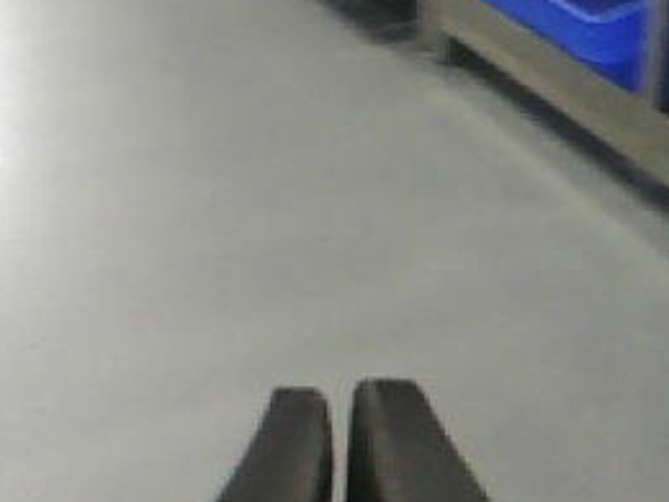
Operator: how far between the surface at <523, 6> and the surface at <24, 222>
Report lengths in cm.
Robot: 90.5 cm.
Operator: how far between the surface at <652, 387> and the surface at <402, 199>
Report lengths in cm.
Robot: 56.6 cm.
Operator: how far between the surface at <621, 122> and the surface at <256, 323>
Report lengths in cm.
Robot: 66.4 cm.
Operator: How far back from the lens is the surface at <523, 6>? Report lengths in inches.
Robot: 84.8 in.
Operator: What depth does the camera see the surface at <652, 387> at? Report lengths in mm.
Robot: 1631 mm.
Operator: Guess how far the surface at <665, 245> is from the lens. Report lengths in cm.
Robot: 190.6 cm.
